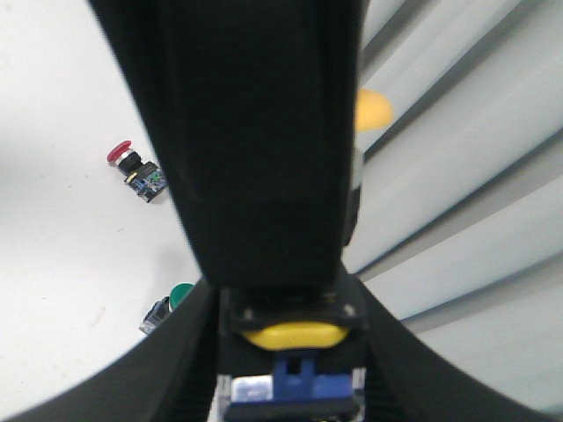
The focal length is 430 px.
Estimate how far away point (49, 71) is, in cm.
58.4
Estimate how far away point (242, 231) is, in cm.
7.7
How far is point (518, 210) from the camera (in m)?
0.416
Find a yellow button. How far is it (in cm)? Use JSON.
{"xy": [293, 335], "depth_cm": 8.5}
